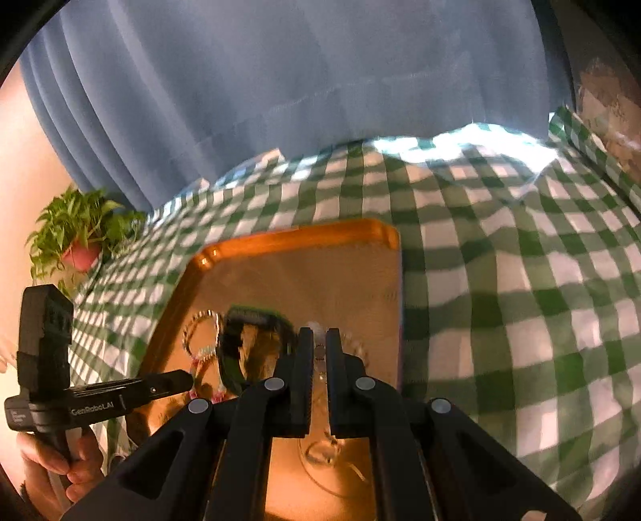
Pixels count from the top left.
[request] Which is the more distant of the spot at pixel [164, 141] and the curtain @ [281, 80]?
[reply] Of the two, the spot at pixel [164, 141] and the curtain @ [281, 80], the farther is the spot at pixel [164, 141].
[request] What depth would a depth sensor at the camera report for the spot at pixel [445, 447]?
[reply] The depth of the spot at pixel [445, 447] is 0.045 m.
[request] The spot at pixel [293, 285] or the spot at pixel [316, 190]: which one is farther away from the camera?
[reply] Comparing how far the spot at pixel [293, 285] and the spot at pixel [316, 190] are from the camera, the farther is the spot at pixel [316, 190].
